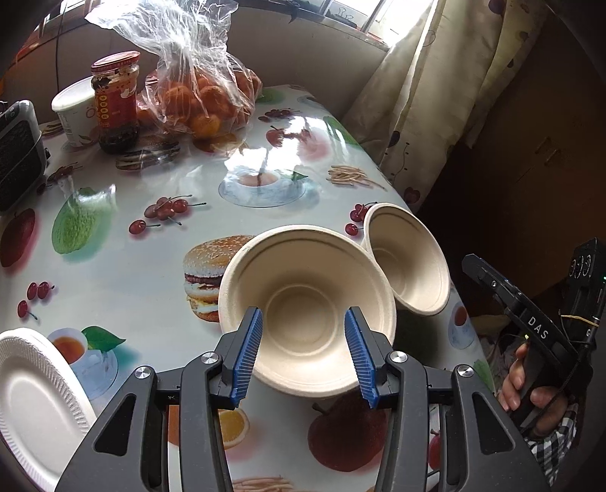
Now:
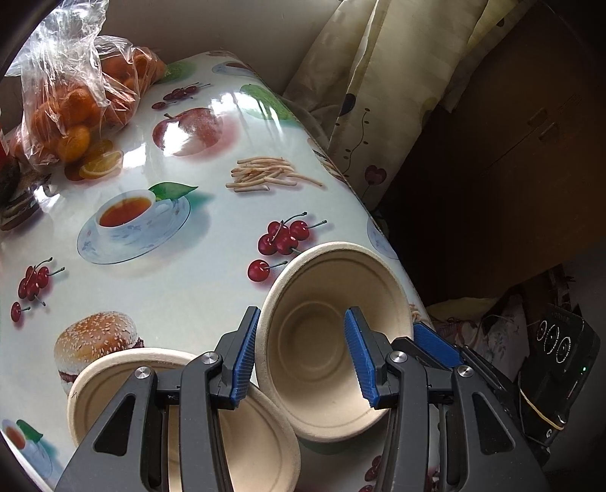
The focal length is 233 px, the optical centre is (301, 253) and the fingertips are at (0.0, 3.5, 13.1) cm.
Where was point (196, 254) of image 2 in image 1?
[312, 213]
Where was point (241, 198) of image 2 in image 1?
[337, 187]
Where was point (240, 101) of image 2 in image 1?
[325, 127]
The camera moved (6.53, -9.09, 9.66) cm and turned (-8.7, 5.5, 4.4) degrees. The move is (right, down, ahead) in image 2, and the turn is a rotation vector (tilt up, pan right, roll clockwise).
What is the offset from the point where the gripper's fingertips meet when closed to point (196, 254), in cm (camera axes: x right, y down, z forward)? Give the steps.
In image 1: (312, 213)
Lens distortion: too large to triangulate
Depth by eye ≈ 17.2 cm
Right of the camera ≈ -8.4 cm
Down from the camera ≈ 0.0 cm
From the fingertips = (right, down, depth) - fingertips = (-8.4, 0.0, 17.2) - (0.0, 3.5, 13.1) = (-8.4, -3.5, 4.1) cm
If I closed now, would that point be between the fingertips? no
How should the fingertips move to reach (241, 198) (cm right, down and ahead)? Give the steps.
In image 1: (337, 187)
Lens distortion: small
Without the rotation = (337, 187) rotated by (8.7, -5.5, -4.4) degrees = (309, 146)
Shift in x = 309 - 241 = 68 px
Pixels from centre = 309 - 301 = 8 px
Depth = (focal length × move right - pixels from centre × move ahead) / shift = (233 × 6.53 - 8 × 9.66) / 68 = (1521.49 - 77.28) / 68 = 1444.21 / 68 = 21.2 cm
Right of the camera ≈ -5.7 cm
Down from the camera ≈ -5.2 cm
From the fingertips = (right, down, depth) - fingertips = (-5.7, -5.2, 21.2) - (0.0, 3.5, 13.1) = (-5.7, -8.7, 8.1) cm
If I closed now, would that point be between the fingertips? no
